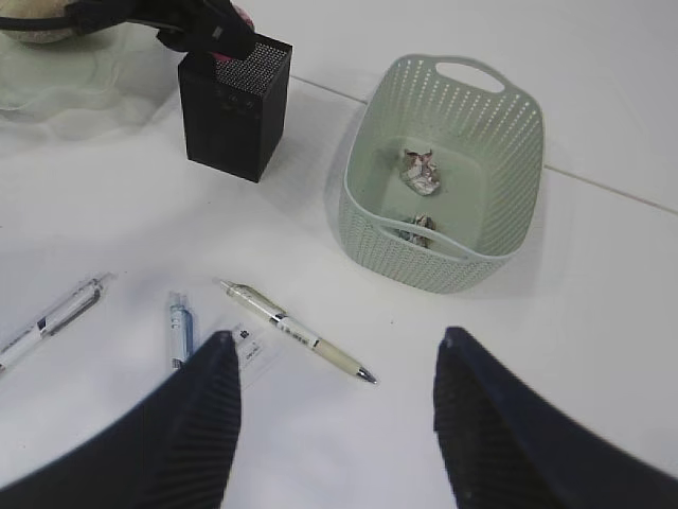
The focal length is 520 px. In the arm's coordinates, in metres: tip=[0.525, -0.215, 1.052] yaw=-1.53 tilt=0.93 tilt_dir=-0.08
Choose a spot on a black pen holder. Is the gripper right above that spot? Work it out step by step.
Black pen holder: pixel (234, 100)
Going straight down, the gripper lands at: (267, 458)
Gap right in the image ≈ -0.042 m
Gap up in the image ≈ 0.257 m
Image right, in the arm's axes = (cos(yaw), sin(yaw)) = (cos(-1.53), sin(-1.53)) = (0.041, -0.999)
Image up, in the arm's axes = (-sin(yaw), cos(yaw)) = (0.999, 0.041)
Move = gap right × image right + gap up × image up = -0.042 × (0.041, -0.999) + 0.257 × (0.999, 0.041) = (0.255, 0.052) m
Goal = tip + move = (0.525, -0.215) + (0.255, 0.052) = (0.780, -0.163) m
Distance to move = √(0.255² + 0.052²) = 0.260 m
Lined up (within 0.02 m)? 0.260 ≥ 0.02, so no
